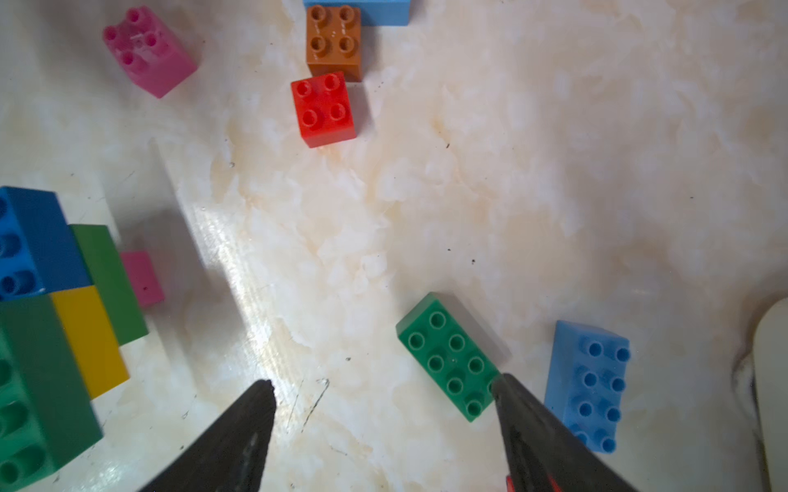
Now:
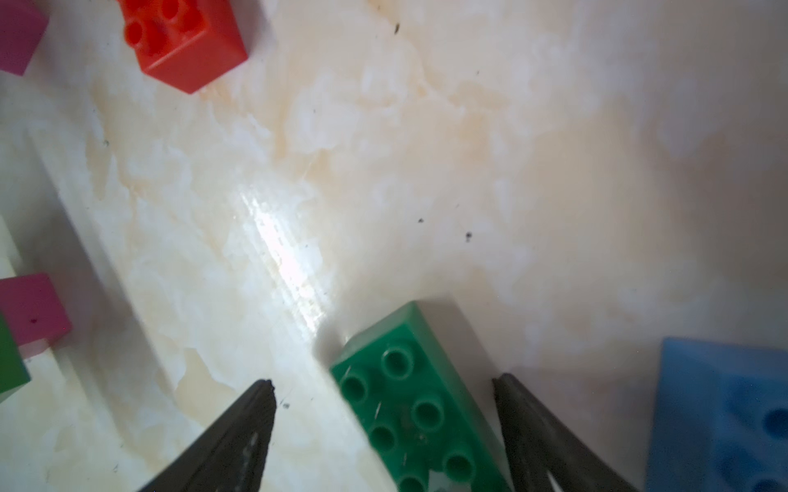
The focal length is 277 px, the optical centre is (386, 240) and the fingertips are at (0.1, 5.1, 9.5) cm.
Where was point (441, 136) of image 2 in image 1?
[464, 206]
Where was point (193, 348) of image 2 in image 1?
[280, 318]
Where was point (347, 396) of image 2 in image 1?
[410, 346]
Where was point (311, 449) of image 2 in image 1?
[362, 388]
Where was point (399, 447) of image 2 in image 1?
[445, 365]
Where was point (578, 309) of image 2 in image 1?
[522, 304]
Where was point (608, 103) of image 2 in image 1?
[542, 207]
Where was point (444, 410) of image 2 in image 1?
[465, 340]
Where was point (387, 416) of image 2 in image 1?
[432, 352]
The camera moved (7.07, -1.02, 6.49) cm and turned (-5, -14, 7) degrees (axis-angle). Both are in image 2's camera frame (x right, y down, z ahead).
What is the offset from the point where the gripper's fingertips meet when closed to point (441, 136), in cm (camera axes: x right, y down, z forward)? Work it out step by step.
Same point in image 1: (464, 206)
Lens distortion: small
Corrected for the turn = (464, 206) rotated by (5, 14, -7) degrees = (539, 161)
Shift in x = 539 − 441 = 98 px
Pixels from centre = 539 − 386 = 153 px
Depth = (focal length × move right − pixels from centre × move ahead) / shift = (277 × 7.07 − 153 × 6.49) / 98 = (1958.39 − 992.97) / 98 = 965.42 / 98 = 9.9 cm
Right of the camera ≈ 2.0 cm
Down from the camera ≈ -3.5 cm
Offset = (right, down, depth) − fingertips = (2.0, -3.5, 9.9) − (0.1, 5.1, 9.5) = (1.9, -8.6, 0.4) cm
Would closing now pinch that exact spot? no
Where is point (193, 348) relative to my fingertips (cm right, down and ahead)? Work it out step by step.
Same point in image 1: (280, 318)
Lens distortion: small
Corrected for the turn = (280, 318) rotated by (5, 14, -7) degrees = (361, 296)
Shift in x = 361 − 193 = 168 px
Pixels from centre = 361 − 386 = -25 px
Depth = (focal length × move right − pixels from centre × move ahead) / shift = (277 × 7.07 − (-25) × 6.49) / 168 = (1958.39 − (-162.25)) / 168 = 2120.64 / 168 = 12.6 cm
Right of the camera ≈ -8.8 cm
Down from the camera ≈ 4.6 cm
Offset = (right, down, depth) − fingertips = (-8.8, 4.6, 12.6) − (0.1, 5.1, 9.5) = (-8.9, -0.5, 3.1) cm
Would closing now pinch that exact spot? no
